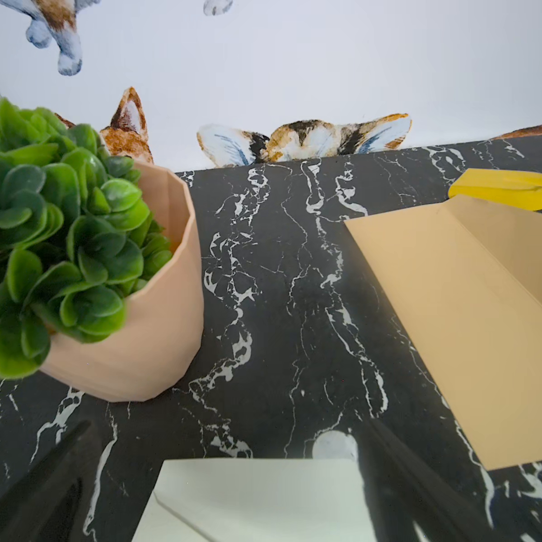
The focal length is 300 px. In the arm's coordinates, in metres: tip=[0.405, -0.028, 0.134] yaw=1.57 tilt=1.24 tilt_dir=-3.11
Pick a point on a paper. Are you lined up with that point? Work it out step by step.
Paper: at (511, 290)
Going straight down, the gripper lands at: (249, 502)
Offset right in the picture ≈ 0.223 m
Offset up in the picture ≈ 0.129 m
Picture right, in the arm's axes = (cos(yaw), sin(yaw)) = (cos(1.57), sin(1.57)) = (0.001, 1.000)
Picture up, in the arm's axes = (-sin(yaw), cos(yaw)) = (-1.000, 0.001)
Move = offset right · picture right + offset up · picture up = 0.223 · (0.001, 1.000) + 0.129 · (-1.000, 0.001) = (-0.129, 0.223) m
Target = tip + move = (0.405, -0.028) + (-0.129, 0.223) = (0.276, 0.195) m
Length of the move = √((-0.129)² + 0.223²) = 0.258 m
Lined up (within 0.02 m)? 0.258 ≥ 0.02, so no
